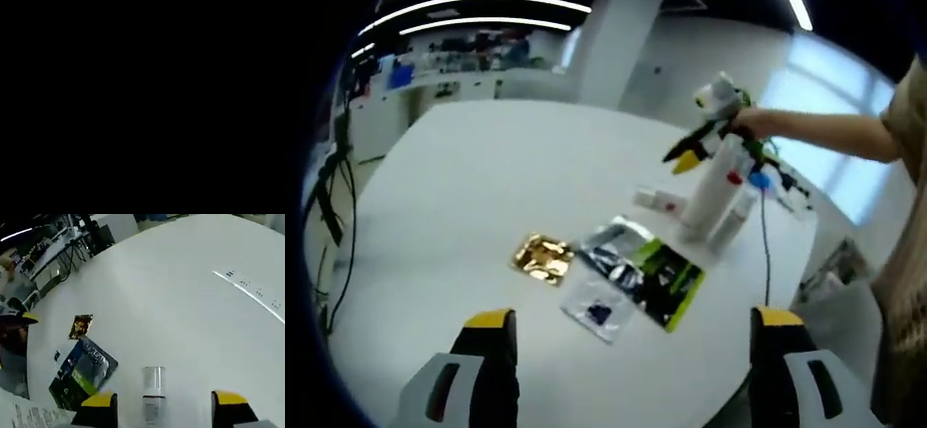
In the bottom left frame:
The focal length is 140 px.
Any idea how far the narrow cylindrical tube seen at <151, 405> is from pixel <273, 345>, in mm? Around 209 millimetres, point to point.
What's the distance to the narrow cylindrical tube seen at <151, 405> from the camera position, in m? Somewhere near 0.150 metres.
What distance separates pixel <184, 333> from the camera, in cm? It's about 22.3 centimetres away.
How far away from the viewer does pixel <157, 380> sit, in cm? Pixel <157, 380> sits about 17.5 centimetres away.
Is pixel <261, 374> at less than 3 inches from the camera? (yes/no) No.
